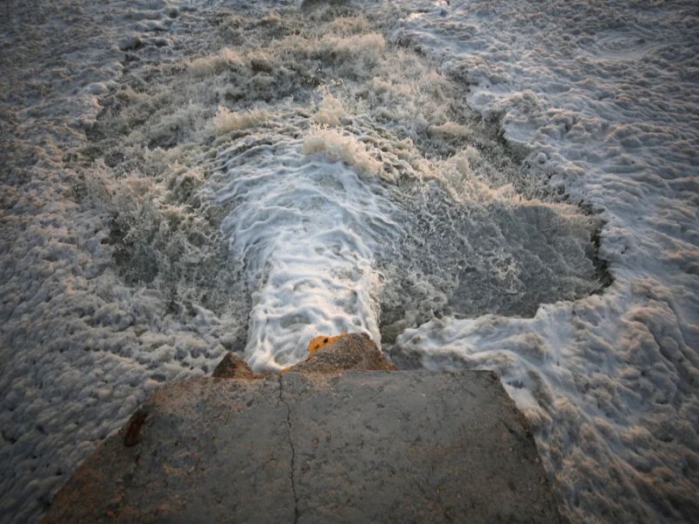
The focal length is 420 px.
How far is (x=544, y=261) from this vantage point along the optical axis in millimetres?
3614

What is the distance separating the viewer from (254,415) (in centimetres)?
190

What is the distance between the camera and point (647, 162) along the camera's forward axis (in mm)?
4158

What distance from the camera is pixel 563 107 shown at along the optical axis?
4.90 meters

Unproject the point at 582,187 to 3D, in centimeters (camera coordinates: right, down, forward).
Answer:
(224, -72, 409)

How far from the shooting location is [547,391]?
2618 mm

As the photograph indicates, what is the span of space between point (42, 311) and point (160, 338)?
86 centimetres

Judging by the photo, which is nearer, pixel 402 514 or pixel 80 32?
pixel 402 514

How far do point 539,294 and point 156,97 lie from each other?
4922mm

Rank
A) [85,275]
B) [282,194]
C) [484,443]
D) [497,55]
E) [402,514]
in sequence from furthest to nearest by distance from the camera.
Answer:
[497,55] → [282,194] → [85,275] → [484,443] → [402,514]

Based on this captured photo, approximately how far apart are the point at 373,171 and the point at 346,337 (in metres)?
2.19

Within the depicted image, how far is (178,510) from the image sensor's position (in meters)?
1.57

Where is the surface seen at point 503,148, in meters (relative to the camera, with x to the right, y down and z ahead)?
(1.69, -1.25, 4.65)

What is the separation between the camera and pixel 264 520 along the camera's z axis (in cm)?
155

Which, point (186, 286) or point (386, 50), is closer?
point (186, 286)

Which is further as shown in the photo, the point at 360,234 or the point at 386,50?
the point at 386,50

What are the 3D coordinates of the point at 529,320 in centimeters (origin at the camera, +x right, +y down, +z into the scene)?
(130, 42, 307)

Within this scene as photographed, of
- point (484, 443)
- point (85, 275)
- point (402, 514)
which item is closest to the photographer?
point (402, 514)

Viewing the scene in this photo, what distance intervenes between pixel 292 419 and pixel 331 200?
2.39 meters

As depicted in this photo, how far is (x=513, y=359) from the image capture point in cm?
279

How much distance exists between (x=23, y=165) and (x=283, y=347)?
3433mm

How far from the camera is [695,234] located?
3.51m

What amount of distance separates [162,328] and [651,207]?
167 inches
